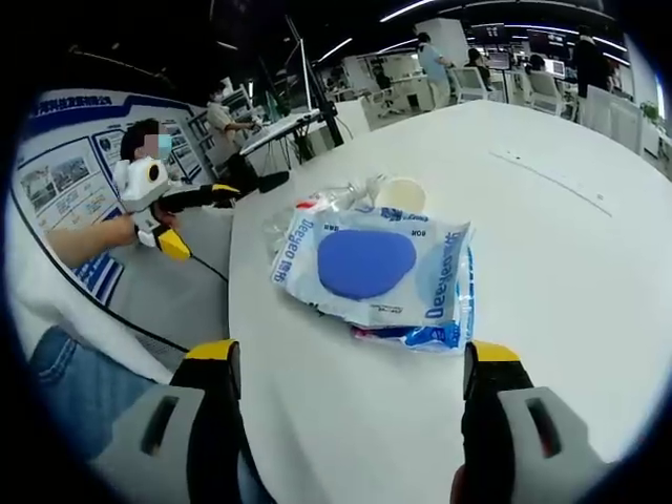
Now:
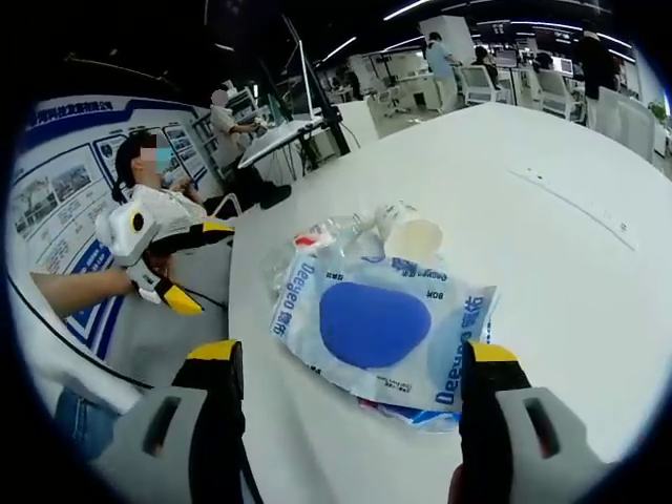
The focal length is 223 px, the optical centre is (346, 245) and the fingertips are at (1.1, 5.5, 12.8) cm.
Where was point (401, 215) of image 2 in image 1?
[388, 177]
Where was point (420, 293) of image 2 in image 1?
[406, 232]
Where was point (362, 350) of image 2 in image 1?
[356, 283]
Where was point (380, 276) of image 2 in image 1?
[371, 224]
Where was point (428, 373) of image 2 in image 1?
[417, 295]
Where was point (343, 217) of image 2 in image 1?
[339, 188]
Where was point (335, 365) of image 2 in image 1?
[331, 300]
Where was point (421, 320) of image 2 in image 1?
[407, 253]
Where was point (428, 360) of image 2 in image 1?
[417, 285]
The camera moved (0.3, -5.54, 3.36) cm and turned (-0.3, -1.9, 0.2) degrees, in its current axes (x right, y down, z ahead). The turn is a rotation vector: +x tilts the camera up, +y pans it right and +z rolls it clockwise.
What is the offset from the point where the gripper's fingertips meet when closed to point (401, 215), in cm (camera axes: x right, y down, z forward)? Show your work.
Match in image 1: (388, 177)
Lens distortion: too large to triangulate
Depth ~ 24.4 cm
Right of the camera = (x - centre x) * depth / focal length = (401 - 346) * 24.4 / 223 = 6.0 cm
Down from the camera = (y - centre y) * depth / focal length = (215 - 245) * 24.4 / 223 = -3.3 cm
From the fingertips = (right, down, depth) - fingertips = (6.0, -3.3, 24.4) - (1.1, 5.5, 12.8) = (4.9, -8.8, 11.6) cm
Between the fingers? no
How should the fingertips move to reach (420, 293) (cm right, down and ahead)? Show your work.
Match in image 1: (406, 232)
Lens distortion: small
With the camera's turn undone = (406, 232) rotated by (0.3, 1.9, -0.2) degrees = (414, 230)
Parallax in y = 230 - 293 = -63 px
Pixels from centre = 230 - 245 = -15 px
Depth = (focal length * move down - pixels from centre * move ahead) / parallax = (223 * (-5.54) - (-15) * 3.36) / (-63) = (-1235.42 - (-50.4)) / (-63) = -1185.02 / (-63) = 18.8 cm
Right of the camera ~ 6.6 cm
Down from the camera ~ 4.3 cm
From the fingertips = (right, down, depth) - fingertips = (6.6, 4.3, 18.8) - (1.1, 5.5, 12.8) = (5.5, -1.2, 6.0) cm
Between the fingers? no
